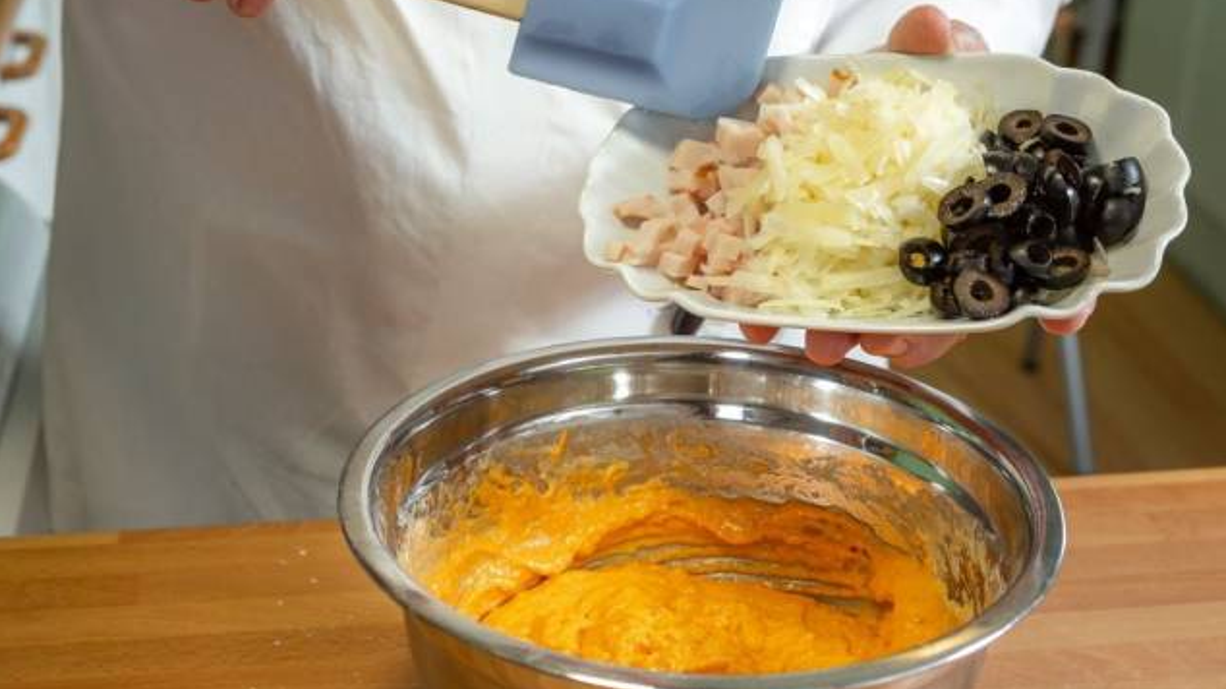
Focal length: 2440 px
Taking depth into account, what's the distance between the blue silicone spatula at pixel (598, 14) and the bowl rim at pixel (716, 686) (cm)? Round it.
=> Approx. 29 centimeters.
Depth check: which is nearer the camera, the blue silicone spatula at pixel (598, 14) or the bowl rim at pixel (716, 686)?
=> The bowl rim.
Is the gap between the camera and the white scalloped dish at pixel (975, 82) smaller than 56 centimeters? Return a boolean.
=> False
